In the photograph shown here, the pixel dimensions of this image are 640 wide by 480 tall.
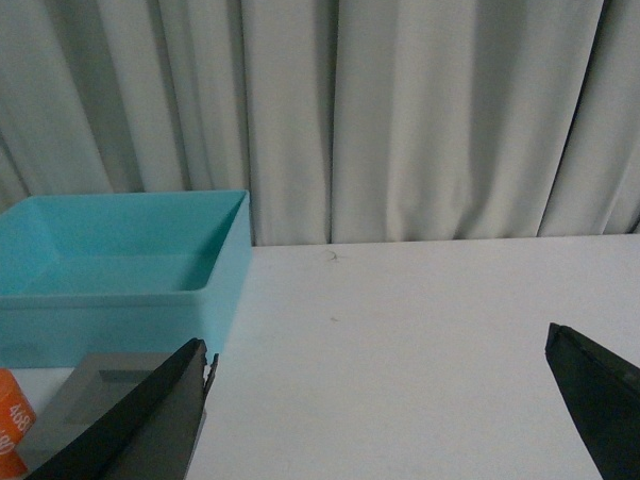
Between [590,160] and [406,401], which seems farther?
[590,160]

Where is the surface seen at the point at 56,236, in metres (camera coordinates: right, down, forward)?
(-0.380, -0.005, 0.612)

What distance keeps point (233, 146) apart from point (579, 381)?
523mm

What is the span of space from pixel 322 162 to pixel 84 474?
54.4cm

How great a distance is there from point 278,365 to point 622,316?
408 mm

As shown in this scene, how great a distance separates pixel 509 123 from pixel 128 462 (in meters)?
0.58

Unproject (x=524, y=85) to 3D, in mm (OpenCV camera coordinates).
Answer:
(252, -190, 518)

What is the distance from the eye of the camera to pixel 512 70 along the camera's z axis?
20.19 inches

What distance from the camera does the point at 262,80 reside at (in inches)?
20.07

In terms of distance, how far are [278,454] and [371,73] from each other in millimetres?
420

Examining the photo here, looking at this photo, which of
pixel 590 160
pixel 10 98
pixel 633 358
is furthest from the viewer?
pixel 590 160

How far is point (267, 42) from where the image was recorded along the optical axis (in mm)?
489

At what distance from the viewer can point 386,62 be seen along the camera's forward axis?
49.7 cm

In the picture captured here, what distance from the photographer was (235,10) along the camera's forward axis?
0.48m

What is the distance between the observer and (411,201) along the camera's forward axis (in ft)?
2.05

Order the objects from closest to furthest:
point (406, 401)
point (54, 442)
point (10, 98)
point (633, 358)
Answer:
1. point (54, 442)
2. point (406, 401)
3. point (633, 358)
4. point (10, 98)

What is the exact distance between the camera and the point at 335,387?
41.7 centimetres

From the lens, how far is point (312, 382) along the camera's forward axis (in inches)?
16.73

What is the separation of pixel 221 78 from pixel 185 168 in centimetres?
14.3

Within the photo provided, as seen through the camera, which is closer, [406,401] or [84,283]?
[406,401]

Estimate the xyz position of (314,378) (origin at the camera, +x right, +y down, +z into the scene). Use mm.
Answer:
(-6, 141, 429)

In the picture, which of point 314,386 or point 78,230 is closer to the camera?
point 314,386

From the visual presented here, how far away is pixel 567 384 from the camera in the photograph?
9.3 cm
